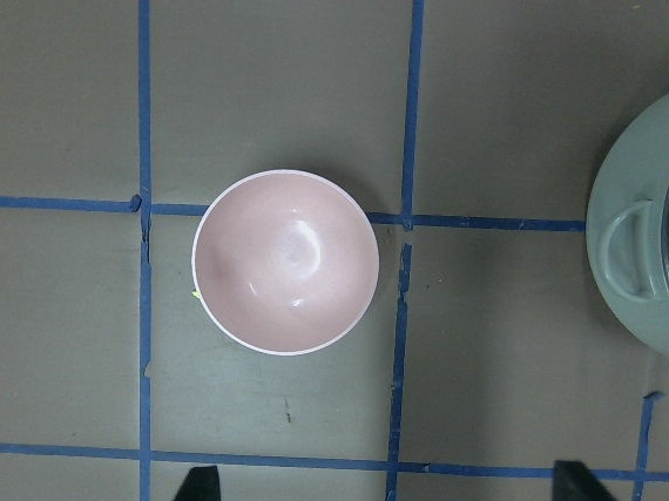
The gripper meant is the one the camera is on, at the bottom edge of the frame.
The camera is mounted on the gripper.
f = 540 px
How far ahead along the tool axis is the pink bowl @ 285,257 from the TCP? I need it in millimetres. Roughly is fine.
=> Looks like 341 mm.
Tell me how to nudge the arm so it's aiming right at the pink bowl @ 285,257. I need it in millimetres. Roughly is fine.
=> Move 62 mm left and 45 mm up.
